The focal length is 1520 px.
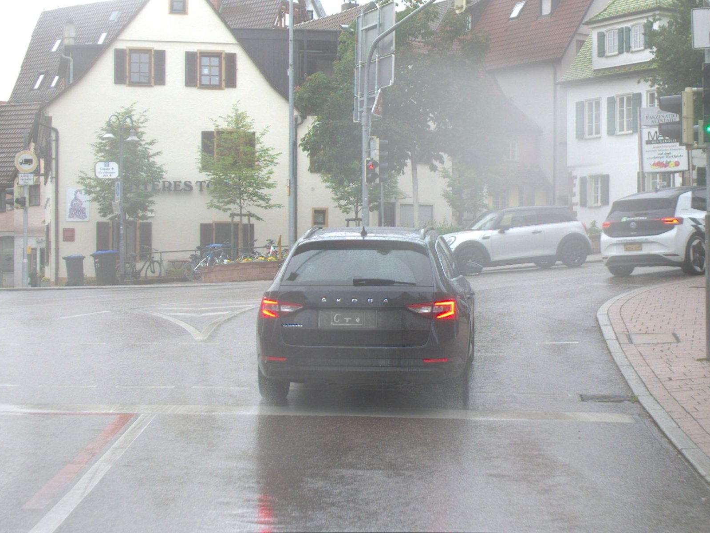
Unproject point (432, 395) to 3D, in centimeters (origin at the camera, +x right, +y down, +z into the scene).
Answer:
(59, 98, 1164)

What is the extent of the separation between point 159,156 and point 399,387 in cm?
4048

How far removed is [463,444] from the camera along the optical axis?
11.1m

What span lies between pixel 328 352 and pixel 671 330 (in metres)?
7.91

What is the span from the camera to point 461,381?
11.8 m

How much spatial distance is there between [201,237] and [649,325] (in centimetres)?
3675

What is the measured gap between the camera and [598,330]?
1914 centimetres

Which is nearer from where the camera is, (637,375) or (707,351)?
(637,375)

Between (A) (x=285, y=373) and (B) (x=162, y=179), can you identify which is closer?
(A) (x=285, y=373)

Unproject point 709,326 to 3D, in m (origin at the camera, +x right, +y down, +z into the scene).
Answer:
(4.36, 0.74, 18.65)

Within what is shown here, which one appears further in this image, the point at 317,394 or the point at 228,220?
the point at 228,220

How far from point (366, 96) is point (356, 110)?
50 cm

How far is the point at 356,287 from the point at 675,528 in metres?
4.07

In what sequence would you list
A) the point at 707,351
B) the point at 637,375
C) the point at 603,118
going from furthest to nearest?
the point at 603,118
the point at 707,351
the point at 637,375

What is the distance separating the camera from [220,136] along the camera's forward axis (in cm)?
5467

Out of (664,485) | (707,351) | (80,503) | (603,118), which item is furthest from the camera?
(603,118)

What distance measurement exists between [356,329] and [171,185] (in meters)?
43.3

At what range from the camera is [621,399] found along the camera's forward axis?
1373 cm

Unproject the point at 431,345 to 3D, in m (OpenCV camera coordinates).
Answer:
(0.58, 0.60, 11.69)

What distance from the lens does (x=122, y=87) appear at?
54103 millimetres

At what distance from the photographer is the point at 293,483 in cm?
1173

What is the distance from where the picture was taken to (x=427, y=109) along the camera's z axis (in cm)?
4123

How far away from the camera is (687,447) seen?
11.0 metres
